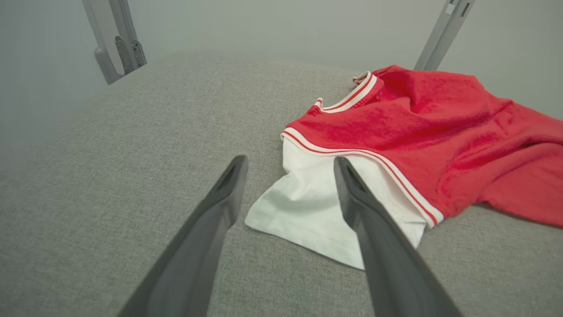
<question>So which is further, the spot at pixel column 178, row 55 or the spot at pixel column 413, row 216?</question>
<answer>spot at pixel column 178, row 55</answer>
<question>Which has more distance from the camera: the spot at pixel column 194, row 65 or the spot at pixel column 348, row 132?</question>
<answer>spot at pixel column 194, row 65</answer>
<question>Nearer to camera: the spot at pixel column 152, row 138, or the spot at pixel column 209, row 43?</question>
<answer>spot at pixel column 152, row 138</answer>
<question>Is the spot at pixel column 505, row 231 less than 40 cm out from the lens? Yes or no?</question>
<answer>Yes.</answer>
